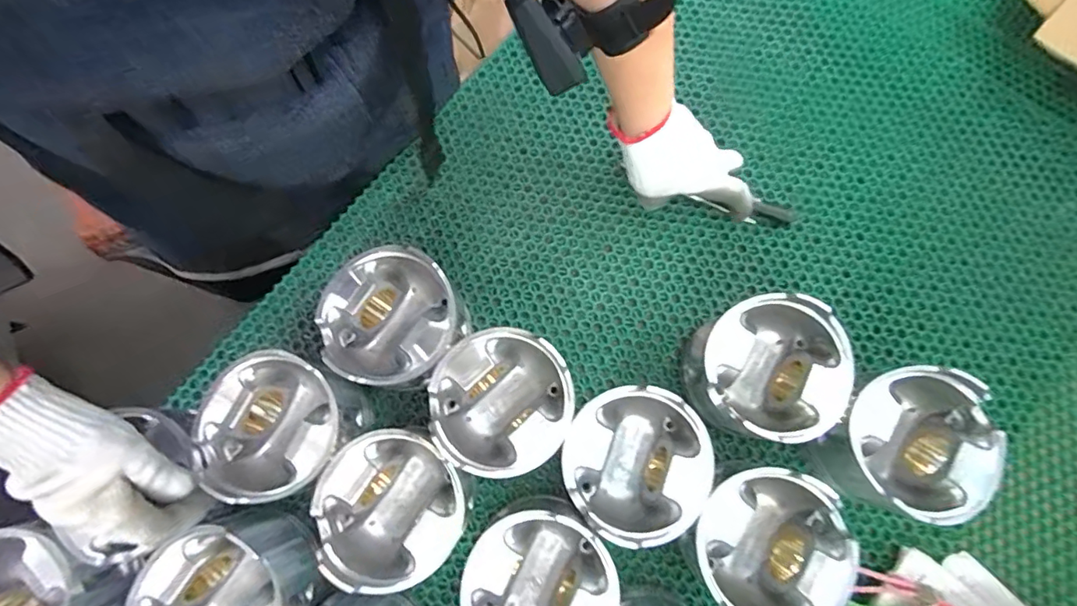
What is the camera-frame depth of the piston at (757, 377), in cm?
43.3
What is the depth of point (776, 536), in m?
0.355
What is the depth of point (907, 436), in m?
0.364
